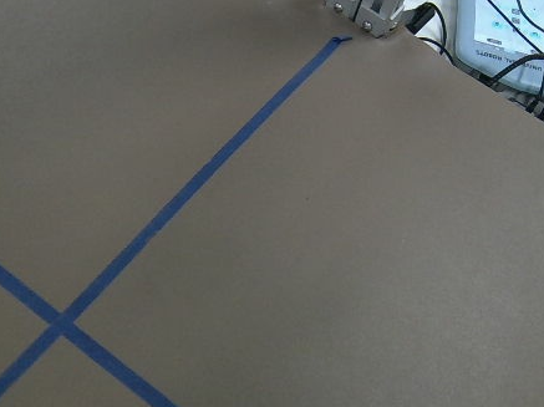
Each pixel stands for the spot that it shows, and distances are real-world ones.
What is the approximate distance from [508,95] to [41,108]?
50.6 centimetres

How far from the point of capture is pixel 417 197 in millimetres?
464

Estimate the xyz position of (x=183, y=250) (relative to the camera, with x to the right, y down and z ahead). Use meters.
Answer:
(-0.063, 0.034, 0.408)

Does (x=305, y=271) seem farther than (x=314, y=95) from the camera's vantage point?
No

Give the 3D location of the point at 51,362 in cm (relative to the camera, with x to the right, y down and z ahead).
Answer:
(-13.7, 9.9, 35.5)

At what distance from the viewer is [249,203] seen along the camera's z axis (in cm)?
43.6

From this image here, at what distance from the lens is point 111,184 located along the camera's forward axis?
1.395 feet

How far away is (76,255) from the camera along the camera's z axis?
0.393 m

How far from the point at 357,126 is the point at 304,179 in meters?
0.075

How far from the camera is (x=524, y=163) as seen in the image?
1.641ft

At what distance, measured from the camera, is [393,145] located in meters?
0.487

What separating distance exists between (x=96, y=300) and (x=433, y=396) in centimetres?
23.5

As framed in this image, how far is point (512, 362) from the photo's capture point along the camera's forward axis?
1.325 feet

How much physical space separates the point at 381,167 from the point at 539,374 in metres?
0.195

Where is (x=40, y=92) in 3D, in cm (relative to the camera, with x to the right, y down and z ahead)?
(-18.1, -8.6, 45.7)

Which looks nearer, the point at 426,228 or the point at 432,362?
the point at 432,362

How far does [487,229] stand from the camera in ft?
1.505

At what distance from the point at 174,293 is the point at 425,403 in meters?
0.184

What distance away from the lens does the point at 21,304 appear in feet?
1.215

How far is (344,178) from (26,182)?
0.238 metres

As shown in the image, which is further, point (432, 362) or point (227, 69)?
point (227, 69)

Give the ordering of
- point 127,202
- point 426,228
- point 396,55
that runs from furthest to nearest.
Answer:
point 396,55, point 426,228, point 127,202

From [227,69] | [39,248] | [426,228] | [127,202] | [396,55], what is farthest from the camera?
[396,55]
